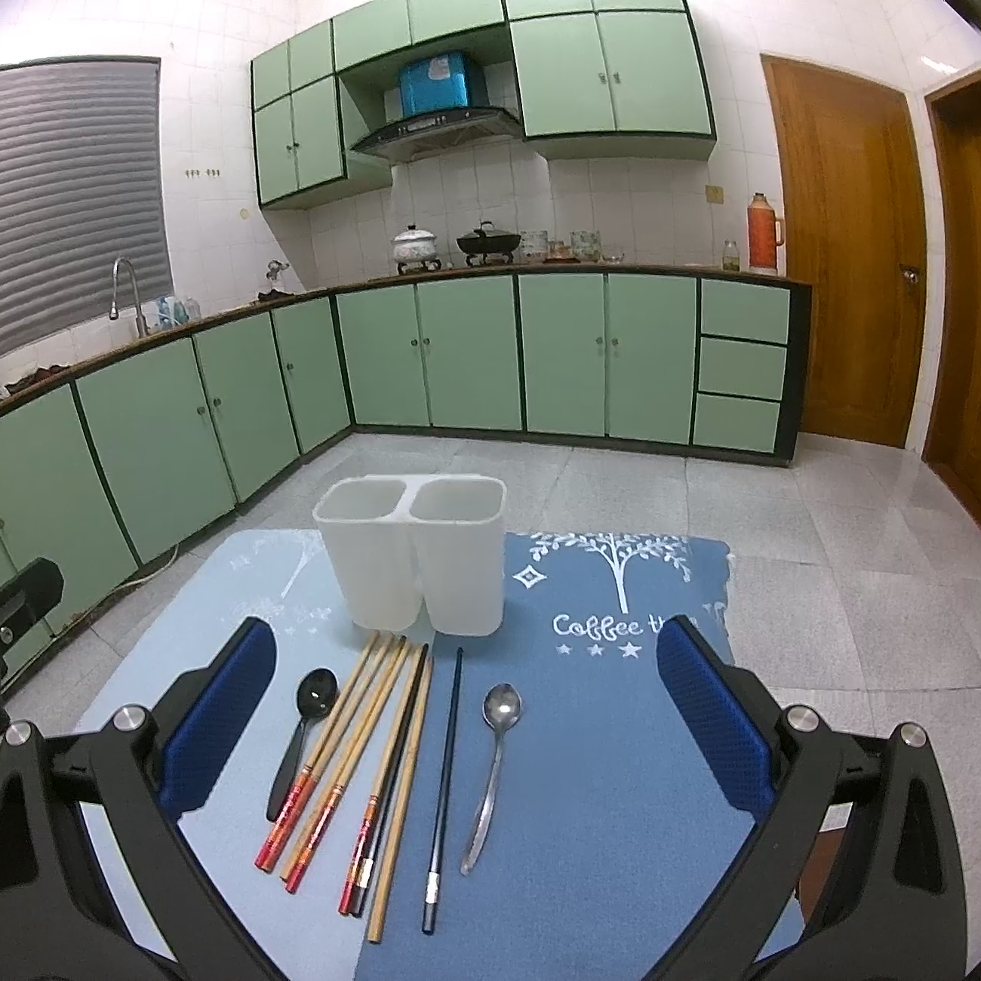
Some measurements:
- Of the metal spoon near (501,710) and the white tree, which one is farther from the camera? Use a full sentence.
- Comparing how far the white tree and the metal spoon near (501,710) are from the camera, the farther is the white tree.
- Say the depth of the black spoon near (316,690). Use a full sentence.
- The distance from the camera to the black spoon near (316,690) is 335 mm.
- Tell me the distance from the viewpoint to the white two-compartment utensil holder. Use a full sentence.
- The white two-compartment utensil holder appears at a camera distance of 355 mm.
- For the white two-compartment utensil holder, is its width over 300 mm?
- Nope.
